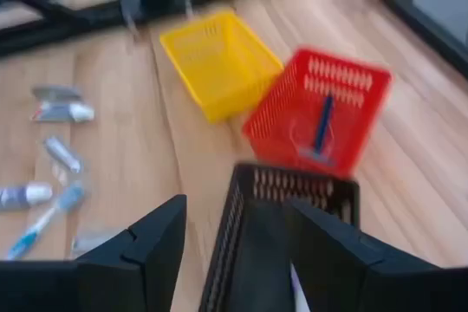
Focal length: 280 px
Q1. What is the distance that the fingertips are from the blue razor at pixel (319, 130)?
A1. around 26 cm

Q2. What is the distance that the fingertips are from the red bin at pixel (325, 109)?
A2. around 28 cm

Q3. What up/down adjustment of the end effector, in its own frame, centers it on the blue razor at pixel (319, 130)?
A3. down: 3 cm

